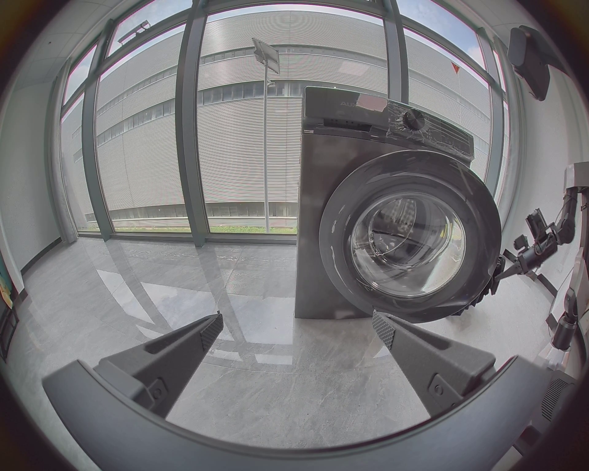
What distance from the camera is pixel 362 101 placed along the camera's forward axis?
29.7 cm

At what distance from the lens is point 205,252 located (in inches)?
45.06

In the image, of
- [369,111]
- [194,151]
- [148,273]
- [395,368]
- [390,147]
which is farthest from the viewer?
[194,151]

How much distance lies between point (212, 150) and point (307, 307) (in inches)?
47.27

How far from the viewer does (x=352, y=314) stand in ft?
2.106

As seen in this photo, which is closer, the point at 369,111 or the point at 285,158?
the point at 369,111

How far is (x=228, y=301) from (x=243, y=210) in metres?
0.731

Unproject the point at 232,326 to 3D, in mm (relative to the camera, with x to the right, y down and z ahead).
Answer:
(-274, 406, 623)

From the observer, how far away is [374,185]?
374 mm

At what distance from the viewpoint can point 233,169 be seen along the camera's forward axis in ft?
3.576

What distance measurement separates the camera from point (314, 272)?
0.533 meters

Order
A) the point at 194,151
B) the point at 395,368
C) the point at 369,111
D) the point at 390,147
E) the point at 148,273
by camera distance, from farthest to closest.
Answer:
the point at 194,151
the point at 148,273
the point at 395,368
the point at 390,147
the point at 369,111

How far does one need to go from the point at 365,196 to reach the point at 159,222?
5.618ft

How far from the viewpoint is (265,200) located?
1203 mm

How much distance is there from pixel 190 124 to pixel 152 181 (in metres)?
0.629

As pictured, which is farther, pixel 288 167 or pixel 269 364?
pixel 288 167

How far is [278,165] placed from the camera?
1.082 meters

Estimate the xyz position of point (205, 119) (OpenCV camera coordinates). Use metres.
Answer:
(-0.643, -0.839, 0.908)

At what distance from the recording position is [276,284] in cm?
88.3

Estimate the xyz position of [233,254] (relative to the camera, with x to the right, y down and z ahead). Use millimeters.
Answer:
(-450, 145, 1138)

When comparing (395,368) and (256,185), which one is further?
(256,185)

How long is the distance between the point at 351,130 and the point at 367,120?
0.050 metres

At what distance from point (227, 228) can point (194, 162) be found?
0.595m
